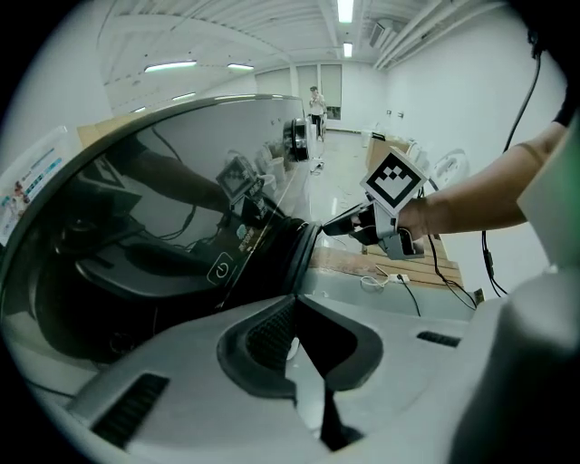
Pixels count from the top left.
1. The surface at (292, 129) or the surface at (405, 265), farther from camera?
The surface at (405, 265) is further.
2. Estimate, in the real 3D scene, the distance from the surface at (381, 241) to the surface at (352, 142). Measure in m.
~4.492 meters
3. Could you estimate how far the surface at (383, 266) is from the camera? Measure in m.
Depth: 0.881 meters.
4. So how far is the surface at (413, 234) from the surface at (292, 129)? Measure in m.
Close to 0.237 meters.
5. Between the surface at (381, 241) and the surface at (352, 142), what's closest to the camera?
The surface at (381, 241) is closer.
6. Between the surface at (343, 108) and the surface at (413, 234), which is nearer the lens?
That's the surface at (413, 234).
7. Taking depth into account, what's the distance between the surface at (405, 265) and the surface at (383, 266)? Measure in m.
About 0.227 meters.
